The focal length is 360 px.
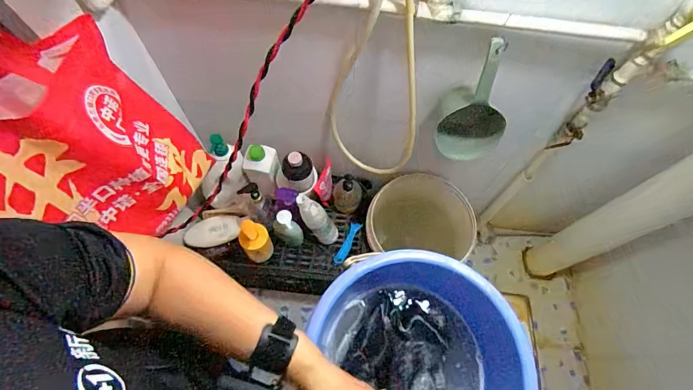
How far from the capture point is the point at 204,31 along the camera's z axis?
690 millimetres

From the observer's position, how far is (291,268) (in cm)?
107.1

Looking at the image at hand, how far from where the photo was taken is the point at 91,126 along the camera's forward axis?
0.482 meters

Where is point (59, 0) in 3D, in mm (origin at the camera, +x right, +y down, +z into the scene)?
(-449, -303, 556)

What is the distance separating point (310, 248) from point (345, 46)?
61.5 centimetres

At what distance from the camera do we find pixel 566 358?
4.102 ft

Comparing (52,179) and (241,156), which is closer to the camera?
(52,179)

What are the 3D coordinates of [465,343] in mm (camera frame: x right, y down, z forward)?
(207, 259, 619)

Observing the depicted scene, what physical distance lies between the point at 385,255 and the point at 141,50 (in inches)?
25.31

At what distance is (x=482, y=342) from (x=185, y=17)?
79.3cm

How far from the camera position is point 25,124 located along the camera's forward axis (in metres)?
0.427

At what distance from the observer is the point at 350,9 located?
0.589 m

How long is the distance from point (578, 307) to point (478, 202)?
559mm

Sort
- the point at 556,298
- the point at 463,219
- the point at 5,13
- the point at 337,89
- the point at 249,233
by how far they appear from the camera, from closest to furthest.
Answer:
the point at 5,13 < the point at 337,89 < the point at 249,233 < the point at 463,219 < the point at 556,298

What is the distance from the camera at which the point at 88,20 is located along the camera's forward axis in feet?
1.718

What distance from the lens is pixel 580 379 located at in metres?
1.210

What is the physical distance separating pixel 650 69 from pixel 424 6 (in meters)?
0.431

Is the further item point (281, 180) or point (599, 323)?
point (599, 323)

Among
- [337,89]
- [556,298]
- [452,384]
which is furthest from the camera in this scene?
[556,298]

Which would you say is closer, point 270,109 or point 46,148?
point 46,148

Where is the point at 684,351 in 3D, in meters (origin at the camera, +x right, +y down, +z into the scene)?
(1.002, 0.462, 1.055)

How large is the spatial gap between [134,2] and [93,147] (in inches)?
12.72

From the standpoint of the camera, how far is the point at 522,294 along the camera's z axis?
1.332 metres
